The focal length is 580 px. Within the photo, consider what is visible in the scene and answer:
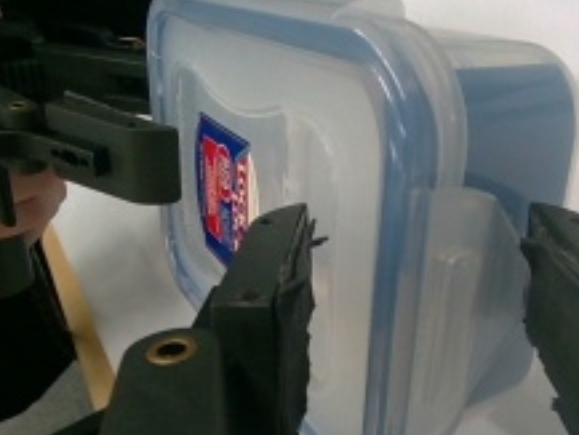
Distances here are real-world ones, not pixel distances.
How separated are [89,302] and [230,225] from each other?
0.705 ft

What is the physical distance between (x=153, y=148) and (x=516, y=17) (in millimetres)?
170

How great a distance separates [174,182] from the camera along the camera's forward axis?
175 millimetres

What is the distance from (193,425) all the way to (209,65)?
0.12 metres

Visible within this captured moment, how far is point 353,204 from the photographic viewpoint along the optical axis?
0.09m

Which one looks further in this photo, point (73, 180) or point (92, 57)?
point (92, 57)

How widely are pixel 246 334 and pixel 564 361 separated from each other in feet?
0.15

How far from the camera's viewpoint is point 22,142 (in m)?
0.17

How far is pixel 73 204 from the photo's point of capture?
447 mm

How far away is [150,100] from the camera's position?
0.22 metres

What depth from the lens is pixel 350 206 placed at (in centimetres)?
9.2

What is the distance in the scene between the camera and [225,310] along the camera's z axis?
6.9cm

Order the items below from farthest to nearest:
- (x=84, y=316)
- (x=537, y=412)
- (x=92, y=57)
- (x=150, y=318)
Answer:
(x=84, y=316), (x=150, y=318), (x=92, y=57), (x=537, y=412)

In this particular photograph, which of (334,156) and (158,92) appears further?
(158,92)

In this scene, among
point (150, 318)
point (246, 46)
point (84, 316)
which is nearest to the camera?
point (246, 46)

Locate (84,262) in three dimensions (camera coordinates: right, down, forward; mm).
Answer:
(-127, 29, 385)

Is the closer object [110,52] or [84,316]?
[110,52]

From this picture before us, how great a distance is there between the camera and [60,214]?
45.4cm

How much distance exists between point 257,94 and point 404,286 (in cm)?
6.2

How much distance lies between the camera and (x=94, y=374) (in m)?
0.33

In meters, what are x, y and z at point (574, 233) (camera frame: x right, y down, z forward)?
(0.043, 0.002, 0.082)

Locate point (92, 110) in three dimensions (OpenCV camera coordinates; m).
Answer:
(-0.056, -0.031, 0.177)
